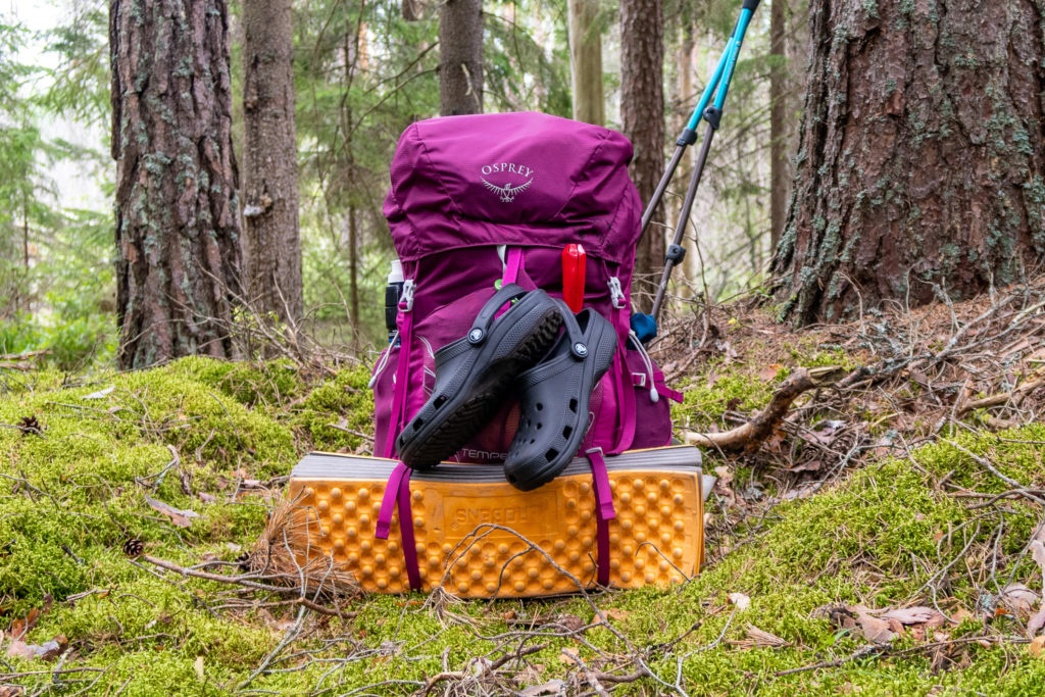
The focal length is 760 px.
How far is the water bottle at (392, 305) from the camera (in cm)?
266.4
